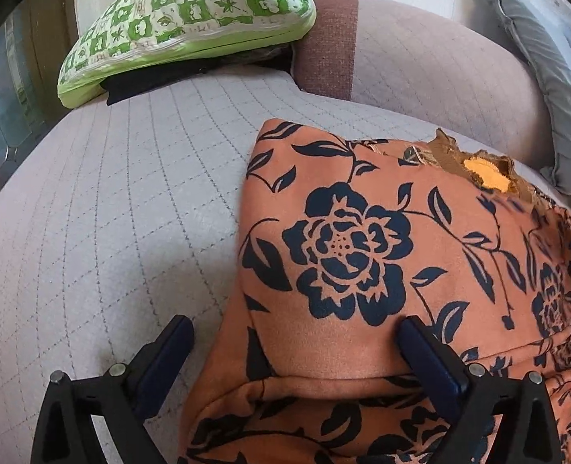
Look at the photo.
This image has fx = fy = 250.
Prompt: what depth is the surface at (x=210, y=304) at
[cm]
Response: 12.5 cm.

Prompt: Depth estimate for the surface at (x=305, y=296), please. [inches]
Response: 4.3 in.

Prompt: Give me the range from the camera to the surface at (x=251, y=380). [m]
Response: 0.089 m.

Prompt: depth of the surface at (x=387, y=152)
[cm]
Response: 19.2 cm.

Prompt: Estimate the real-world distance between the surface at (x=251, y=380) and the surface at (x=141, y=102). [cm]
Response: 42.1 cm.

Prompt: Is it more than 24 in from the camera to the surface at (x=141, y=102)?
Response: No.

